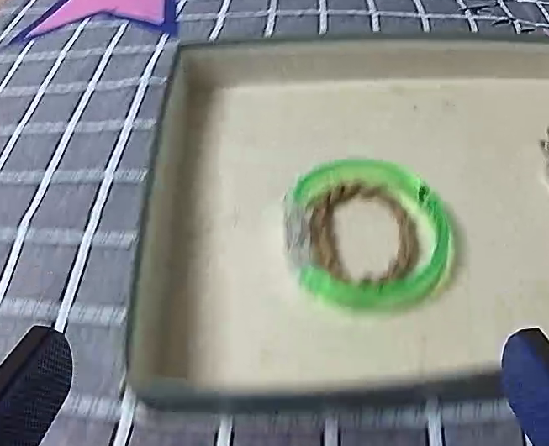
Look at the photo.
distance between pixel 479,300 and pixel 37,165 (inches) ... 9.8
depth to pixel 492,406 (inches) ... 7.2
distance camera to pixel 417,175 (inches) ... 10.3
